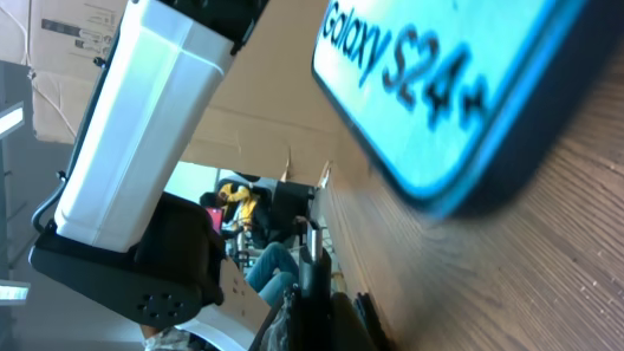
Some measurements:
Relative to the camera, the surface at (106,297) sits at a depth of 0.293 m.
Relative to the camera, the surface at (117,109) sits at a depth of 0.218 m.
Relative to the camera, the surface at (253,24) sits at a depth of 0.201 m.
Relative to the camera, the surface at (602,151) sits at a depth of 0.287 m.
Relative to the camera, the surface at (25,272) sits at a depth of 3.573 m.
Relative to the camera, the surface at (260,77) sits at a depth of 0.878 m.
